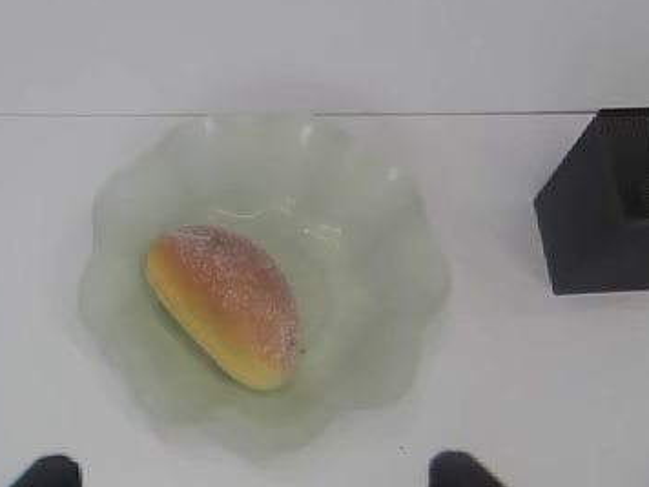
- Is the gap between the camera and the spot at <30, 115> smaller than 310 mm?
(1) No
(2) Yes
- 1
- Now find how far the spot at <400, 84> is from the spot at <618, 137>.
(1) 179 mm
(2) 388 mm
- 1
- Where along the depth axis is the spot at <429, 389>, counting from the camera?
(1) 567 mm
(2) 1174 mm
- 1
- Out of the spot at <593, 73> and the spot at <618, 137>, which one is the farther away?
(1) the spot at <593, 73>
(2) the spot at <618, 137>
- 1
